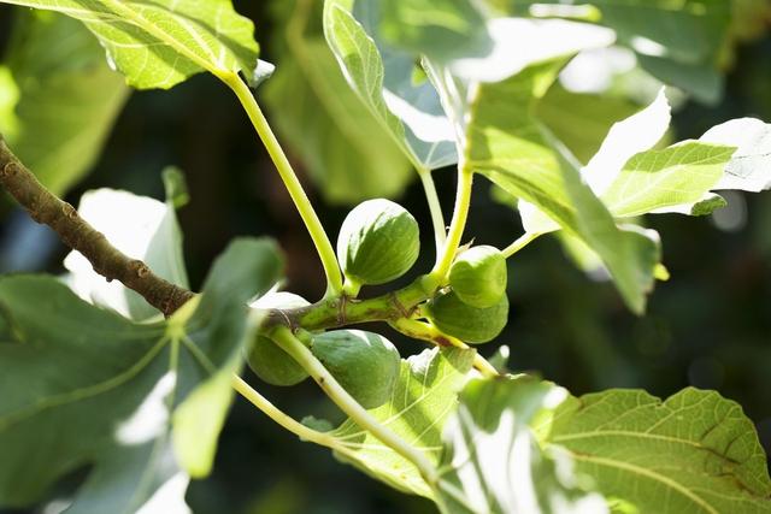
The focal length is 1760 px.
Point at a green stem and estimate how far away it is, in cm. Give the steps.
Pixel: (289, 182)
Edges: (234, 74), (340, 290)
Apparent span = √((340 - 234)² + (290 - 74)²) = 241 px
Actual span ≈ 9.7 cm
Depth = focal length · actual span / apparent span = 1760 · 9.7 / 241 = 70.8 cm
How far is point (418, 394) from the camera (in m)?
0.707
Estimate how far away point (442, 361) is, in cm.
70.8
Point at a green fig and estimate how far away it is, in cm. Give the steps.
Pixel: (377, 242)
Edges: (349, 282), (402, 207)
Apparent span = √((402 - 349)² + (282 - 207)²) = 92 px
Actual span ≈ 3.6 cm
Depth = focal length · actual span / apparent span = 1760 · 3.6 / 92 = 68.9 cm
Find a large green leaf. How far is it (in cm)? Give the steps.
Pixel: (553, 176)
Edges: (481, 84), (645, 301)
Apparent span = √((645 - 481)² + (301 - 84)²) = 272 px
Actual span ≈ 9.4 cm
Depth = focal length · actual span / apparent span = 1760 · 9.4 / 272 = 60.8 cm
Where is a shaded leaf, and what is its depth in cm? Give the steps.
Pixel: (410, 418)
Edges: (370, 474), (459, 349)
Apparent span = √((459 - 370)² + (474 - 349)²) = 153 px
Actual span ≈ 6.2 cm
Depth = focal length · actual span / apparent span = 1760 · 6.2 / 153 = 71.3 cm
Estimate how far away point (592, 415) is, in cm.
68.5
